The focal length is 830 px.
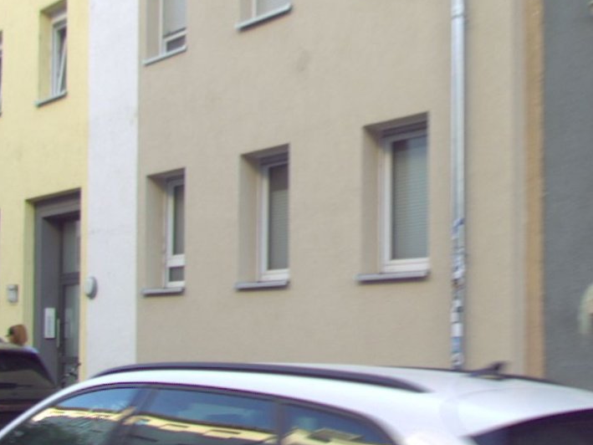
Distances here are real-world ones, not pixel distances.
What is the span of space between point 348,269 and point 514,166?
1.99m

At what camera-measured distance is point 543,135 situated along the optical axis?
265 inches

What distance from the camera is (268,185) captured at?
9.40 m

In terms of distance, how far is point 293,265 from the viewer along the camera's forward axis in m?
9.07

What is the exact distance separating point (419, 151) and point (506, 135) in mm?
1262

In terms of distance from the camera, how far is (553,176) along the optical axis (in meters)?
6.61

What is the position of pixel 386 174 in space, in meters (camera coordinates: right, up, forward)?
(0.88, 0.45, 8.04)

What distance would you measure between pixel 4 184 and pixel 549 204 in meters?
9.34

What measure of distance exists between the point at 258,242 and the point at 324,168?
1390 mm

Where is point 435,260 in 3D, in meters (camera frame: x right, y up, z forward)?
(1.28, -0.34, 7.57)

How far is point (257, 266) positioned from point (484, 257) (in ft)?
10.2

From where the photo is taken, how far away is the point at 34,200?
499 inches

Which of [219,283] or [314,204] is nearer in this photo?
[314,204]

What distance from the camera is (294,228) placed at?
8484 mm

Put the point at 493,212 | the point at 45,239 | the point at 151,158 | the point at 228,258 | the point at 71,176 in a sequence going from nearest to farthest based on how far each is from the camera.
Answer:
the point at 493,212, the point at 228,258, the point at 151,158, the point at 71,176, the point at 45,239

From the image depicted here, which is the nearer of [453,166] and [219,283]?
[453,166]

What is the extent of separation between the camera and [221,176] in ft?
31.1

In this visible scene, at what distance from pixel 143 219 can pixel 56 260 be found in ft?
9.42

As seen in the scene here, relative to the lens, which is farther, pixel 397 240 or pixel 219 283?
pixel 219 283

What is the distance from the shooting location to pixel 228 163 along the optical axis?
30.7 feet

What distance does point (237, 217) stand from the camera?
919 cm

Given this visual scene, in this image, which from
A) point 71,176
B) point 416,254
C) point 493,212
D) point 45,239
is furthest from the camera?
point 45,239

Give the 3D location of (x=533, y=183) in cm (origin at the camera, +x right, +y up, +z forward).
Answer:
(194, 31, 674)
